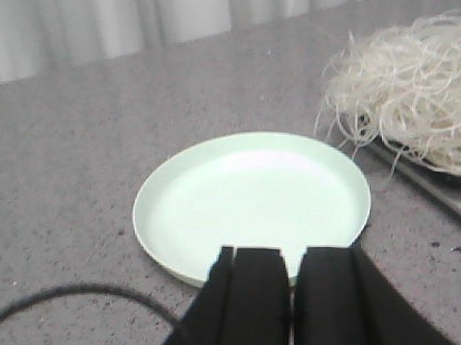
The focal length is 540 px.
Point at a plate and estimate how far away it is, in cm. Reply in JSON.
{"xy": [281, 190], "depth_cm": 46.5}
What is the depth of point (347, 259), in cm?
11.0
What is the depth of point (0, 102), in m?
0.638
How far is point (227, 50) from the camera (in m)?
0.733
